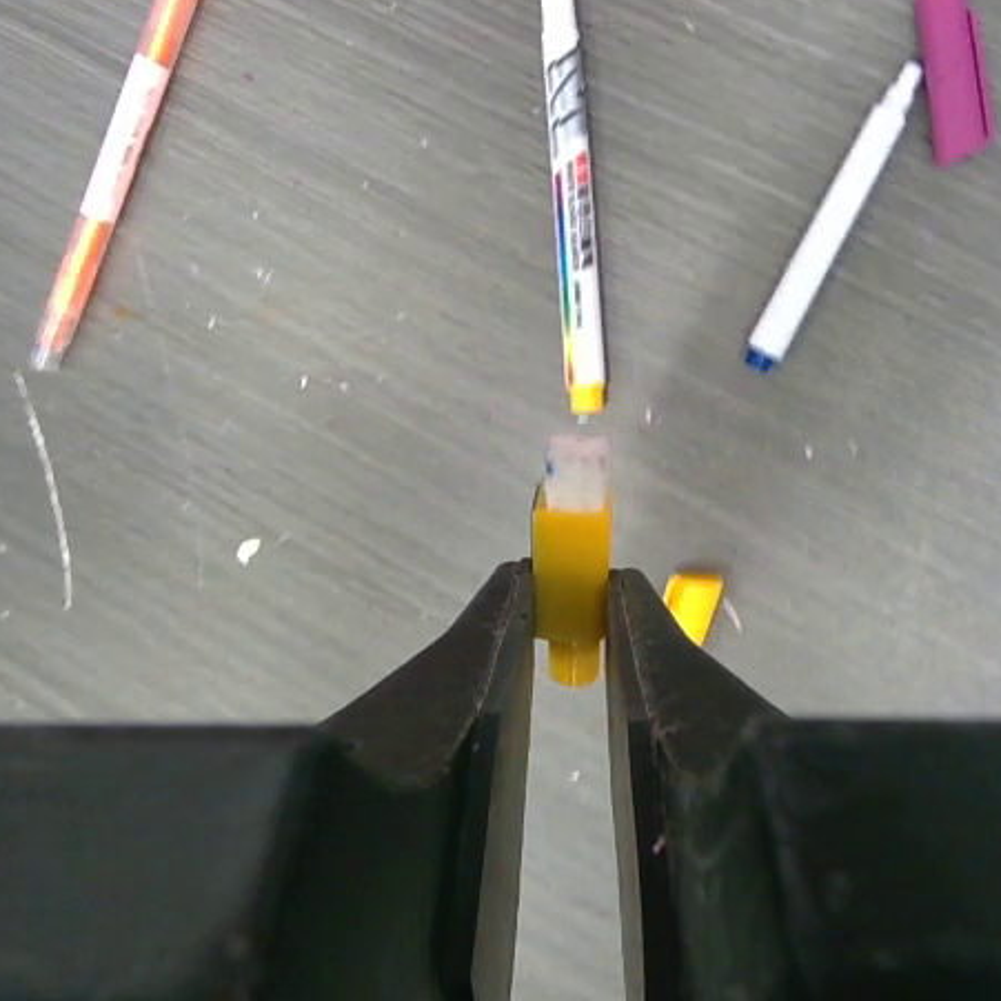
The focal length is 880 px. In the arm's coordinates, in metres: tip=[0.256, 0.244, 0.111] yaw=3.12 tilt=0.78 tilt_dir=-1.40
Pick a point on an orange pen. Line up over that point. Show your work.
Orange pen: at (94, 247)
Where the gripper would land: (570, 582)
Gap right in the image ≈ -0.166 m
Gap up in the image ≈ 0.075 m
Image right, in the arm's axes = (cos(yaw), sin(yaw)) = (cos(3.12), sin(3.12)) = (-1.000, 0.022)
Image up, in the arm's axes = (-sin(yaw), cos(yaw)) = (-0.022, -1.000)
Move = gap right · image right + gap up · image up = -0.166 · (-1.000, 0.022) + 0.075 · (-0.022, -1.000) = (0.164, -0.079) m
Target = tip + move = (0.256, 0.244) + (0.164, -0.079) = (0.420, 0.165) m
Distance to move = √(0.164² + (-0.079)²) = 0.182 m
Lined up before moving (within 0.02 m)? 0.182 ≥ 0.02, so no
